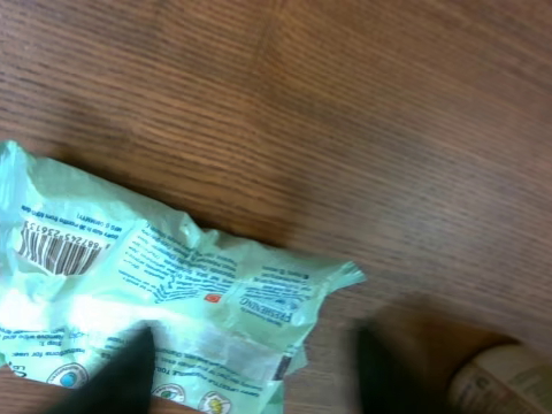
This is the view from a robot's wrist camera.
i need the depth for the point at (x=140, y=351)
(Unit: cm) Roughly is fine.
8 cm.
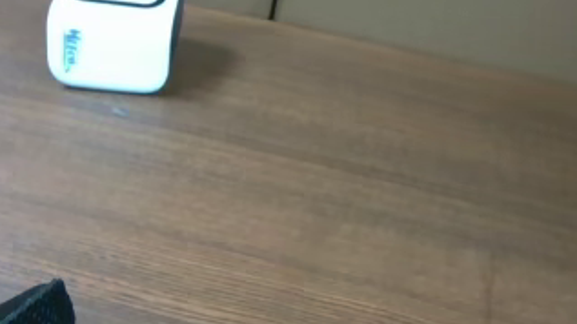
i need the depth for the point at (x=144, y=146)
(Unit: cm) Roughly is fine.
42 cm.
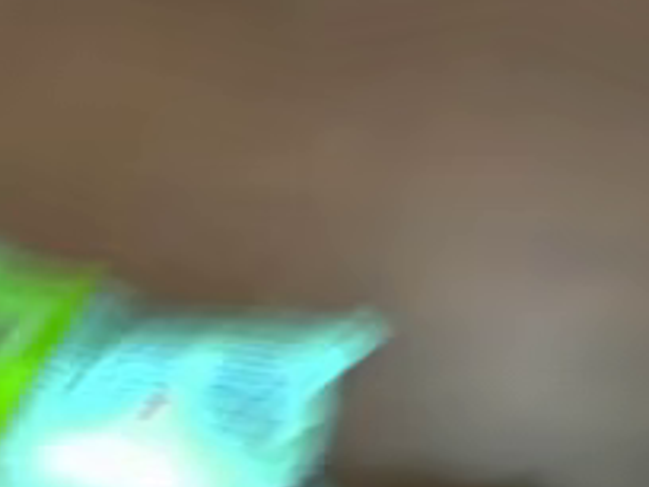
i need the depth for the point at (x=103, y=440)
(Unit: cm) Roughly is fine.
20 cm.
